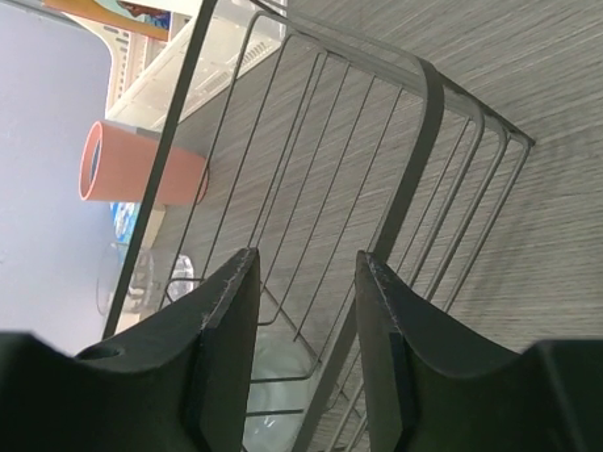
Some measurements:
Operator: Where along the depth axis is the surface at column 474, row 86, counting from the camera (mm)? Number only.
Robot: 299
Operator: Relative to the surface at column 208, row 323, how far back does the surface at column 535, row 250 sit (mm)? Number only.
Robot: 166
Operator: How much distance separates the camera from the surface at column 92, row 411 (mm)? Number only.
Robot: 46
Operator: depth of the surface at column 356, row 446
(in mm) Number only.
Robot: 343
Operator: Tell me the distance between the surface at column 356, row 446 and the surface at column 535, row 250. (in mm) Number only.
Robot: 178
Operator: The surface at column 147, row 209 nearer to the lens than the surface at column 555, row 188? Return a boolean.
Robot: false
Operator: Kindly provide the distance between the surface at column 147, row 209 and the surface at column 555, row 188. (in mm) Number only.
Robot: 309
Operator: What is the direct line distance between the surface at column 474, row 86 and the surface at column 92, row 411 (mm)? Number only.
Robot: 298
